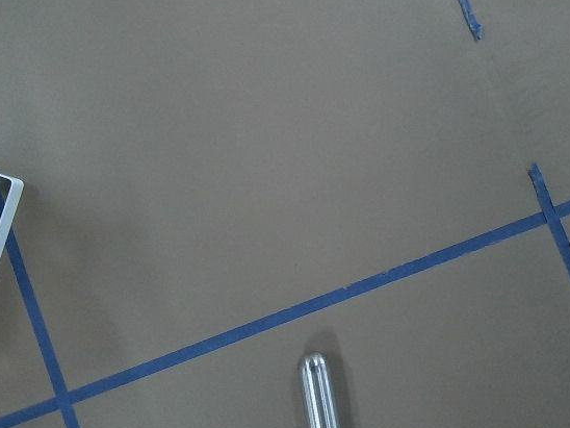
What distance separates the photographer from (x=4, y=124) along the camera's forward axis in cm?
39.4

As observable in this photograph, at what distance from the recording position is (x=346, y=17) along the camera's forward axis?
1.257ft

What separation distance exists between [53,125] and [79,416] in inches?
9.02

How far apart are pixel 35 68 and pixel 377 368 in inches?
14.20

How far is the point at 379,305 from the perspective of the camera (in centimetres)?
36.8

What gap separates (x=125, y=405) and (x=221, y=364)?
0.080 meters

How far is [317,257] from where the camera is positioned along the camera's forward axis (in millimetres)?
373

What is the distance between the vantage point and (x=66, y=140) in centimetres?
39.0

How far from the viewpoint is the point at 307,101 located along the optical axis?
14.99 inches

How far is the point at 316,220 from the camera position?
37.5 centimetres

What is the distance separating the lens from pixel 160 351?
1.233 ft

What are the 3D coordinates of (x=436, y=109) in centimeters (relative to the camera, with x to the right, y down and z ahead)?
(11.8, -8.1, 37.4)

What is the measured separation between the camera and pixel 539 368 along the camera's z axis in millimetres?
358

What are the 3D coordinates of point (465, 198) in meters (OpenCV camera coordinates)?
(0.138, -0.012, 0.369)

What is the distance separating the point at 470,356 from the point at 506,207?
0.116m

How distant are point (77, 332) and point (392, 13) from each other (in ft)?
1.157

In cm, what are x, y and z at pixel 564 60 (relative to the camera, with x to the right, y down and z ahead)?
(21.7, -11.9, 37.1)

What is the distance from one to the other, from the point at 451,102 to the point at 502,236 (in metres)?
0.111
